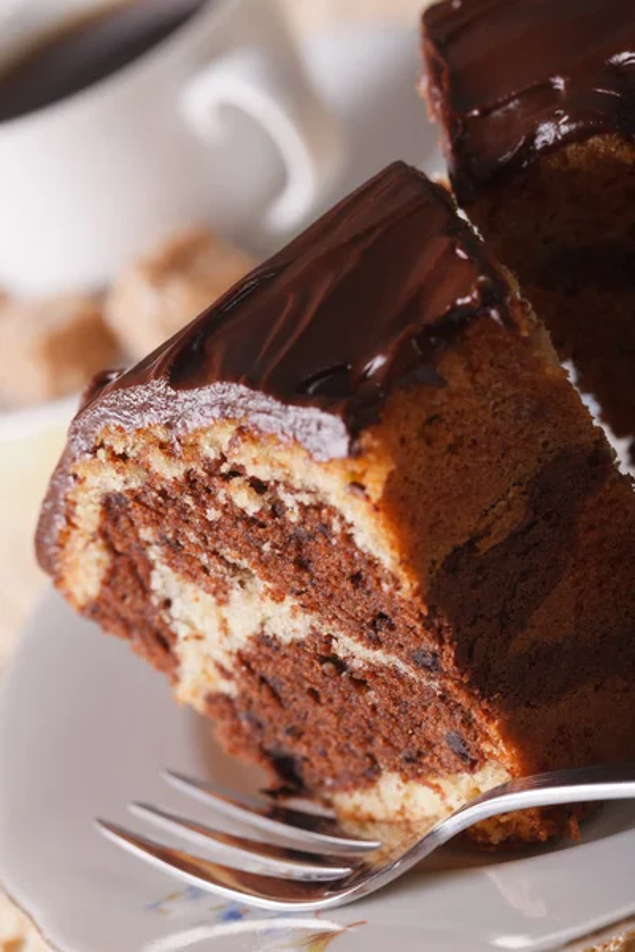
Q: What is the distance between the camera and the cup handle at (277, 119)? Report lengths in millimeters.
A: 309 millimeters
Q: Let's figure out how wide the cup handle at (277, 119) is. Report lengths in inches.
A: 0.7 inches
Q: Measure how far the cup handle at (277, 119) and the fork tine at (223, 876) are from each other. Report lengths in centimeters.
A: 13.4 centimeters
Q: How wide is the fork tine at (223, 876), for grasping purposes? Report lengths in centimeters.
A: 0.3 centimeters
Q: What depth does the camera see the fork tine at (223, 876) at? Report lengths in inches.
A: 9.2 inches
